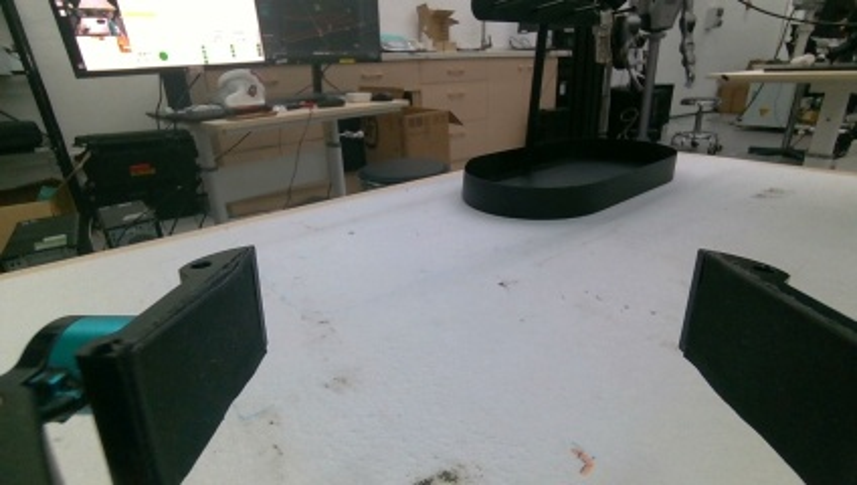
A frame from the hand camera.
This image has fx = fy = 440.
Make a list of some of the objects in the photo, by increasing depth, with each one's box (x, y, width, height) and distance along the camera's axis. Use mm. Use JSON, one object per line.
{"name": "white desk", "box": [0, 154, 857, 331], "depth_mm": 239}
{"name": "black oval tray", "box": [463, 139, 214, 81], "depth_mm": 527}
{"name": "computer monitor", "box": [49, 0, 216, 77], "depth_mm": 1301}
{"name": "black round stool", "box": [358, 158, 91, 32], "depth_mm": 1415}
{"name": "computer keyboard", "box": [148, 105, 82, 16], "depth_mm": 1419}
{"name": "white desk", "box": [711, 71, 146, 97], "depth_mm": 1634}
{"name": "computer keyboard", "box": [267, 93, 79, 16], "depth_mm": 1699}
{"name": "computer monitor", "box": [257, 0, 125, 65], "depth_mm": 1701}
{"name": "white desk", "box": [188, 101, 218, 121], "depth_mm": 1725}
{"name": "cardboard box", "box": [0, 180, 77, 71], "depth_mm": 1769}
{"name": "wooden drawer cabinet", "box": [188, 65, 123, 40], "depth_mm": 2084}
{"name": "cardboard box", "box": [364, 107, 97, 57], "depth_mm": 2313}
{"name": "wooden drawer cabinet", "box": [325, 61, 93, 30], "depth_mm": 2589}
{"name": "wooden drawer cabinet", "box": [418, 59, 71, 26], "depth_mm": 2731}
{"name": "wooden drawer cabinet", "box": [420, 81, 69, 40], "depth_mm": 2968}
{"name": "cardboard box", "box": [416, 4, 43, 49], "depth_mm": 3047}
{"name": "wooden drawer cabinet", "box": [449, 119, 42, 51], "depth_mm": 3057}
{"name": "wooden drawer cabinet", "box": [489, 59, 69, 93], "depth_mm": 3169}
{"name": "cardboard box", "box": [718, 81, 32, 32], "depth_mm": 3875}

